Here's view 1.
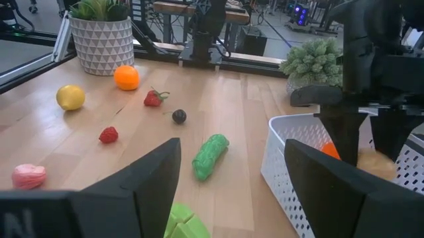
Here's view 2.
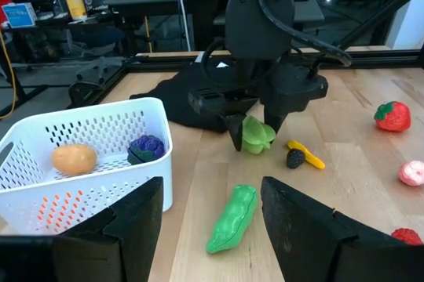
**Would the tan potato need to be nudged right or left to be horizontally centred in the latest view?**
Right

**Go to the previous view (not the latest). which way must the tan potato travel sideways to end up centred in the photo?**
Left

